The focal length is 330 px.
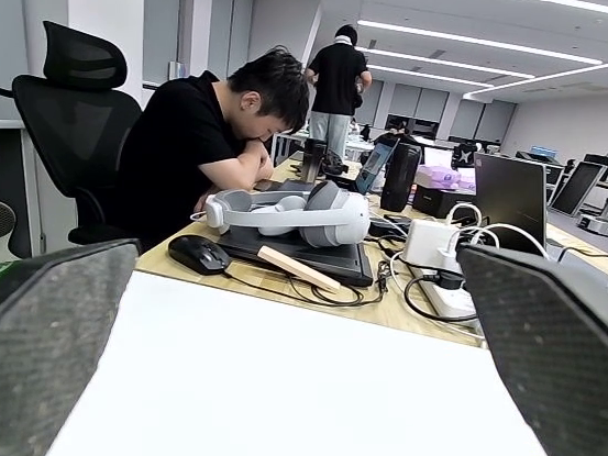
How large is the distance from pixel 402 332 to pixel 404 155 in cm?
74.8

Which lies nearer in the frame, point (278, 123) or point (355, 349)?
point (355, 349)

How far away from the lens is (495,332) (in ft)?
0.250

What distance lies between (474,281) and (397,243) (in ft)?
2.487

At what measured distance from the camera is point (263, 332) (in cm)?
39.8

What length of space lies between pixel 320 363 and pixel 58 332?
336mm

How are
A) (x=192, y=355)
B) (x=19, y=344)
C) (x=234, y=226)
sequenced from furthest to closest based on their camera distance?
(x=234, y=226) → (x=192, y=355) → (x=19, y=344)

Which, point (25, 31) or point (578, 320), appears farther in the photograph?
point (25, 31)

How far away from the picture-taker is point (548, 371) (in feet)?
0.203

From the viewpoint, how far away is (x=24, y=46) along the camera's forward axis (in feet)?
3.864

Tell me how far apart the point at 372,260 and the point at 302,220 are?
0.645 ft

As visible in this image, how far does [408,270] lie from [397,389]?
0.327m

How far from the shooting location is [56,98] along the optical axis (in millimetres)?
969

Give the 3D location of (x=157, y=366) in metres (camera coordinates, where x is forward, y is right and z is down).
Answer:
(0.318, -0.142, 0.135)

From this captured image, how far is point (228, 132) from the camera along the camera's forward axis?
3.110 feet

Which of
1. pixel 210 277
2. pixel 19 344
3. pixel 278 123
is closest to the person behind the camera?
pixel 19 344

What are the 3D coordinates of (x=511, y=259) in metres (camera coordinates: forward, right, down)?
(0.072, 0.044, 0.007)

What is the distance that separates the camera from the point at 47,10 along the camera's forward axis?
1.133 metres

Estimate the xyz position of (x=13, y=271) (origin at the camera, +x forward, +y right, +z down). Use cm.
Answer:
(5.8, -5.1, 0.8)

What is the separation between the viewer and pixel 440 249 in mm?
574

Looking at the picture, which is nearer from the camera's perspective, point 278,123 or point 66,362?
point 66,362

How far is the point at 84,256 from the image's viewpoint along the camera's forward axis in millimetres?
68

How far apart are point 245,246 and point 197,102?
488 millimetres
